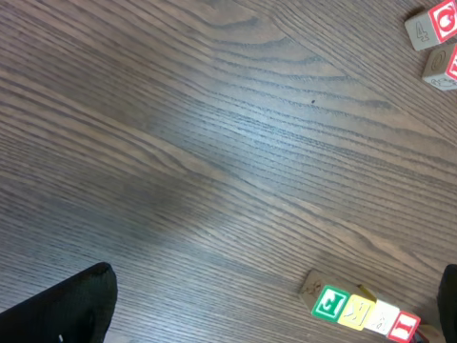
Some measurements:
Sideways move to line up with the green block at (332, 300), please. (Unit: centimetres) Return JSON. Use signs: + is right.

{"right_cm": 5.2}

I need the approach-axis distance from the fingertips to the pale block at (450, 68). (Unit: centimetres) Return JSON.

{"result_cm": 21.6}

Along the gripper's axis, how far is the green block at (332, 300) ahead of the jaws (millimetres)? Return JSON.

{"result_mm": 124}

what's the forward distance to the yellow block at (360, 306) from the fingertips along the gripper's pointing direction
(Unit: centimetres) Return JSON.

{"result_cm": 12.8}

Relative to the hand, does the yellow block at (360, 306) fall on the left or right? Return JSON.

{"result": "right"}

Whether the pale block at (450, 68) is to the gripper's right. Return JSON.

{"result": true}

